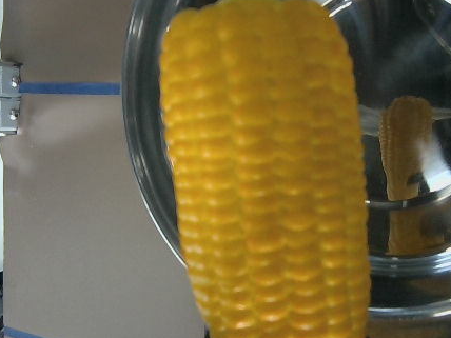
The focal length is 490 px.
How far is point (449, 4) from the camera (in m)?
0.29
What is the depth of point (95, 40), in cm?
43.2
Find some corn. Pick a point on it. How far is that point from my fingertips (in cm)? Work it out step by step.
Where the fingertips would meet: at (279, 333), depth ≈ 16.0 cm
Corn: at (261, 114), depth ≈ 10.2 cm
Ahead = object depth − fingertip depth = 10.2 − 16.0 = -5.8 cm
Right of the fingertips ≈ -0.8 cm
Down from the fingertips ≈ -6.7 cm
Distance = √(ahead² + right² + down²) = √((-5.8)² + (-0.8)² + (-6.7)²) = 8.9 cm
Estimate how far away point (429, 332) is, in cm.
21.3
